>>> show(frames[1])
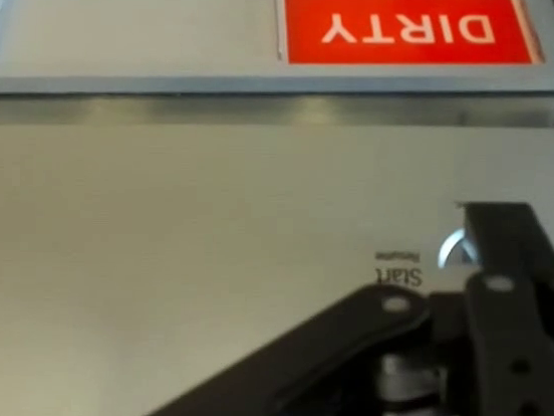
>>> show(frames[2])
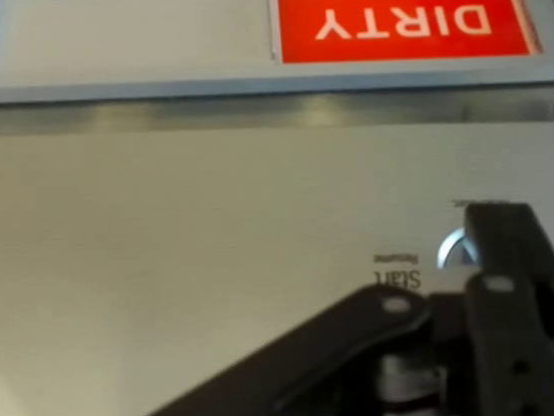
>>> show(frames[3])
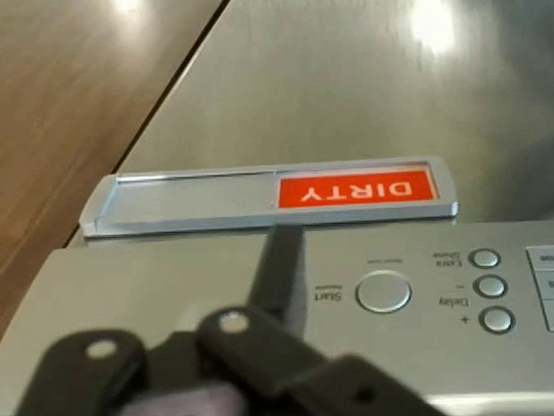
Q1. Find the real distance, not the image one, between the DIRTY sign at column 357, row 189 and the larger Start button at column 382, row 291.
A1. About 0.090 m, straight-line.

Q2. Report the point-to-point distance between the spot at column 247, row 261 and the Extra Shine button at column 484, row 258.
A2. It comes to 0.099 m.

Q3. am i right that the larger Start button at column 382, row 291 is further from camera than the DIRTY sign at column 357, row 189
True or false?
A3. False

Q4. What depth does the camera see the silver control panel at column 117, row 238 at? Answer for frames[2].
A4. Its depth is about 0.182 m.

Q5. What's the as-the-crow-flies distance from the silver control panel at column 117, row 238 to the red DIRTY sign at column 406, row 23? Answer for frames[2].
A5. About 0.107 m, straight-line.

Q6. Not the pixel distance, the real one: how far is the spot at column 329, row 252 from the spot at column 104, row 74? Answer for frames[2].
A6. Estimated: 0.081 m.

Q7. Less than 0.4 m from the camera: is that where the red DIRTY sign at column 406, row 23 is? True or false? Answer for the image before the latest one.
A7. True

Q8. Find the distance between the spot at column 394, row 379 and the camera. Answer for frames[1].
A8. It's 0.120 m away.

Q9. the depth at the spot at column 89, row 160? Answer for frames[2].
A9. That's 0.194 m.

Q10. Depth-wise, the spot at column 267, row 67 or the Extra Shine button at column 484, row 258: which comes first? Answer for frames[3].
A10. The Extra Shine button at column 484, row 258 is closest.

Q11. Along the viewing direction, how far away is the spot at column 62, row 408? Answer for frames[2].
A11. 0.164 m, roughly.

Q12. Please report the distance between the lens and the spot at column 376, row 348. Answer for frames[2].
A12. 0.110 m, roughly.

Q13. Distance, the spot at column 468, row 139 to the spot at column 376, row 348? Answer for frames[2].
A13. Close to 0.096 m.

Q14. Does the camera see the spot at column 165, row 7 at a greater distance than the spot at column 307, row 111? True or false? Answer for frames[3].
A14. True

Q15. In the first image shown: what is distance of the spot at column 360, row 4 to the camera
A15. 0.228 m or so.

